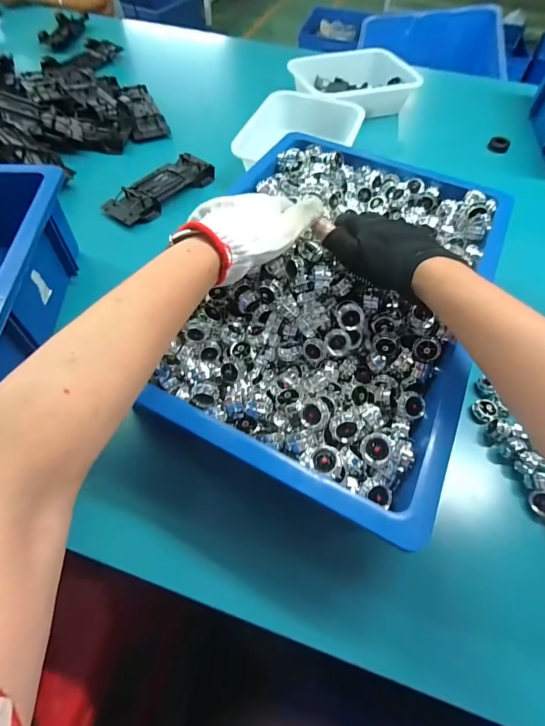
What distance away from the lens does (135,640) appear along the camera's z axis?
57.9 centimetres

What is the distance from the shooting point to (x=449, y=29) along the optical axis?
5.309 feet

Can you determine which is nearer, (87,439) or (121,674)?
(87,439)

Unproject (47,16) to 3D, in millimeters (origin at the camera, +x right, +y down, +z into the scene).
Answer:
(-824, -1270, 1274)

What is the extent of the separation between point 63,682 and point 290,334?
0.531 m

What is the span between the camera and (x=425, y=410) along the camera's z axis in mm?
303

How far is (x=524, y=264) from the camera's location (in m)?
0.608

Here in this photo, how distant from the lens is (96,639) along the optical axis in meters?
0.481

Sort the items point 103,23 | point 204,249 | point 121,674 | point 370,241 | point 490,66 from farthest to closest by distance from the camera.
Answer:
point 490,66
point 103,23
point 121,674
point 370,241
point 204,249

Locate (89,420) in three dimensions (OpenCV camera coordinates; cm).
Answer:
(-9.4, 2.9, 17.8)

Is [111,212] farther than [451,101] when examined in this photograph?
No

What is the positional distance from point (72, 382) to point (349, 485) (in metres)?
0.210

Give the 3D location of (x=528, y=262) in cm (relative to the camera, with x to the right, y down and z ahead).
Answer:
(44.7, -17.6, 60.8)

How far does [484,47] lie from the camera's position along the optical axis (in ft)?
5.283

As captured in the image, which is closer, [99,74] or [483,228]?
[483,228]

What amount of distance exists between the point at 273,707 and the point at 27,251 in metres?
0.835

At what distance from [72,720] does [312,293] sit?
0.620 meters

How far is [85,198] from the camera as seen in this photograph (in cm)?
63.7

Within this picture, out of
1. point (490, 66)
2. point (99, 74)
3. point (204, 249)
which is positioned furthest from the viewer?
point (490, 66)

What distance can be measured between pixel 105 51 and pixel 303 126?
2.290 ft

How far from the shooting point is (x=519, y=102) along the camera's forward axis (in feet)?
2.734

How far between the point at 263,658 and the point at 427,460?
66.9cm

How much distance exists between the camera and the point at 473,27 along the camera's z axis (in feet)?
5.228
